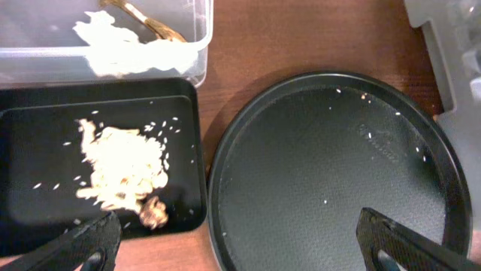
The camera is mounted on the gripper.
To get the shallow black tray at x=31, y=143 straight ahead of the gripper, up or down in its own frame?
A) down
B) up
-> A)
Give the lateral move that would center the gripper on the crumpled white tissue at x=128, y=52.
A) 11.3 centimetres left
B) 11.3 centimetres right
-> A)
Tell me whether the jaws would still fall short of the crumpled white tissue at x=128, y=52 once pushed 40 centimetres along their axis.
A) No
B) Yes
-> A)
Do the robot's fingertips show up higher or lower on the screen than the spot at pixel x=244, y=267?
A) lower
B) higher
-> B)
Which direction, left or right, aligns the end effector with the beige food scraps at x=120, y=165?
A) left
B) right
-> A)
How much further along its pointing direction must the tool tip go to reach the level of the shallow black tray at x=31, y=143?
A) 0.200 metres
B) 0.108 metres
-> A)
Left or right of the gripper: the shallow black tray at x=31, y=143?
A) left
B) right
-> A)
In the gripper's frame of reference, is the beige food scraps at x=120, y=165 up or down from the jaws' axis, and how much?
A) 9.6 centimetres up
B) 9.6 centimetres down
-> B)
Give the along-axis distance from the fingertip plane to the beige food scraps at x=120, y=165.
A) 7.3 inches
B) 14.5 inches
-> A)
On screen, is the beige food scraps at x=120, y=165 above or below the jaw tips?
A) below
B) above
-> B)
